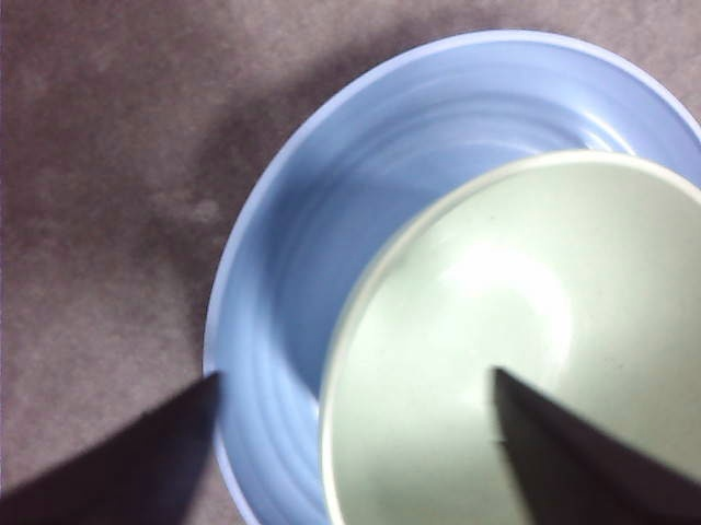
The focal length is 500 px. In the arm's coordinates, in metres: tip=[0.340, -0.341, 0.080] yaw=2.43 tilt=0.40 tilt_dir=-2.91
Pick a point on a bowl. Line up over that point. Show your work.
Bowl: at (551, 270)
Going straight down, the gripper lands at: (328, 345)
Offset right in the picture ~ 0.077 m
Offset up in the picture ~ 0.024 m
Picture right, in the arm's axes = (cos(yaw), sin(yaw)) = (cos(2.43), sin(2.43)) = (-0.757, 0.653)
Picture up, in the arm's axes = (-sin(yaw), cos(yaw)) = (-0.653, -0.757)
Move = offset right * picture right + offset up * picture up = 0.077 * (-0.757, 0.653) + 0.024 * (-0.653, -0.757) = (-0.074, 0.032) m
New position = tip + move = (0.340, -0.341) + (-0.074, 0.032) = (0.266, -0.309) m
Distance to move = sqrt((-0.074)**2 + 0.032**2) = 0.081 m
Lined up before moving (within 0.02 m)? 0.081 >= 0.02, so no
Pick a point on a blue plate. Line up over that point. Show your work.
Blue plate: at (466, 104)
Going straight down, the gripper lands at: (328, 345)
Offset right in the picture ~ 0.046 m
Offset up in the picture ~ 0.081 m
Picture right, in the arm's axes = (cos(yaw), sin(yaw)) = (cos(2.43), sin(2.43)) = (-0.757, 0.653)
Picture up, in the arm's axes = (-sin(yaw), cos(yaw)) = (-0.653, -0.757)
Move = offset right * picture right + offset up * picture up = 0.046 * (-0.757, 0.653) + 0.081 * (-0.653, -0.757) = (-0.088, -0.031) m
New position = tip + move = (0.340, -0.341) + (-0.088, -0.031) = (0.252, -0.372) m
Distance to move = sqrt((-0.088)**2 + (-0.031)**2) = 0.093 m
Lined up before moving (within 0.02 m)? 0.093 >= 0.02, so no
